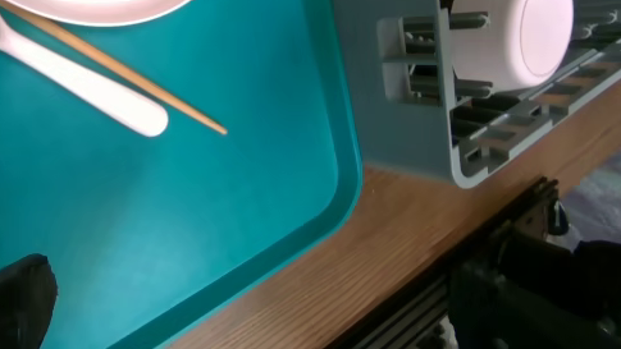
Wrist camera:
Q: As seen in the picture, which way should the gripper move horizontally to make room between itself and the teal tray @ column 168, row 217?
A: right
Q: If the gripper wants to line up with the chopstick @ column 71, row 40, which way should it move laterally?
A: left
Q: If the teal tray @ column 168, row 217 were slid to the chopstick @ column 71, row 40, which way would it move in the image, down or up?
A: up
